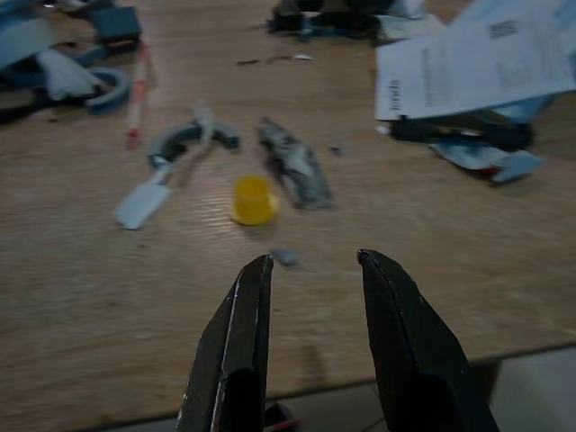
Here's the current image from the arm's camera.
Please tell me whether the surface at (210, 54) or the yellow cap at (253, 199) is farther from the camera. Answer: The surface at (210, 54)
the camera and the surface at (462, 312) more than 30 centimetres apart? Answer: No
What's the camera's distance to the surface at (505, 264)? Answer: 19.9 centimetres
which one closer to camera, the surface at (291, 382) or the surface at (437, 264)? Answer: The surface at (291, 382)
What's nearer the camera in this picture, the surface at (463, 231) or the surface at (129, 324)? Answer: The surface at (129, 324)
